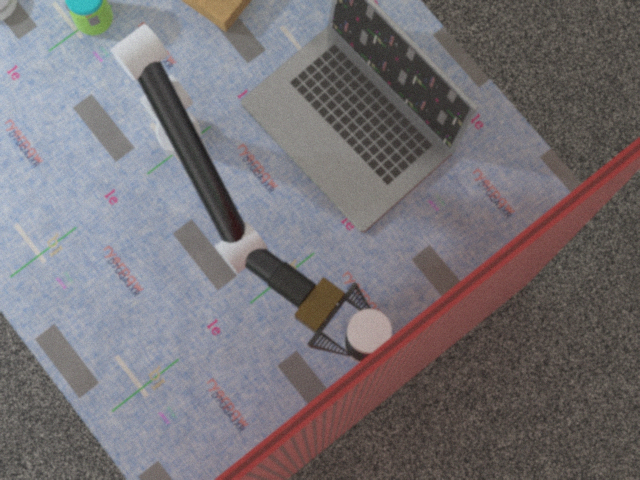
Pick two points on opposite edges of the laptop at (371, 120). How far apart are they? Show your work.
Physical size ≈ 33.4 cm
Endpoints: (301, 48), (426, 177)
Size in pixels = √((426 − 301)² + (177 − 48)²) = 180 px
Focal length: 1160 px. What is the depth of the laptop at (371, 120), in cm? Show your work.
Distance = focal length × physical size / size in pixels = 1160 × 33.4 / 180 = 215.2 cm
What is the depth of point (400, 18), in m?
2.161
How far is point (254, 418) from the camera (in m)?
2.001
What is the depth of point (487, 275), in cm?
153.4
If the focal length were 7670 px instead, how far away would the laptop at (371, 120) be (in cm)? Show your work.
Distance = focal length × physical size / size in pixels = 7670 × 33.4 / 180 = 1423.2 cm
